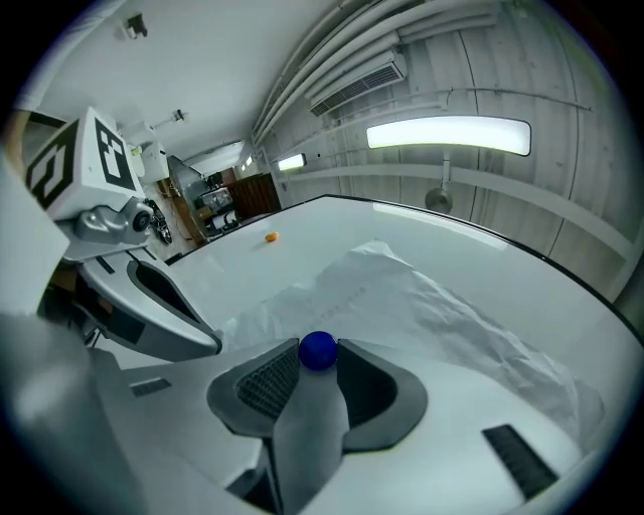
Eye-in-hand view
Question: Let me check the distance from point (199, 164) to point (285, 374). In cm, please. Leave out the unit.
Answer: 588.2

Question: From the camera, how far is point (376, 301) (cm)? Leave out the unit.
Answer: 14.2

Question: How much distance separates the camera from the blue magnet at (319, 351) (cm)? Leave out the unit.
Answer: 9.6

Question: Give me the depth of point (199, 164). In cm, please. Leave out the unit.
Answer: 349.7

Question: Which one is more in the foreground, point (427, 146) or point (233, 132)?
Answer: point (427, 146)

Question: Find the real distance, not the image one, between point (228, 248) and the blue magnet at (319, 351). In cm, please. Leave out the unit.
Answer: 31.8

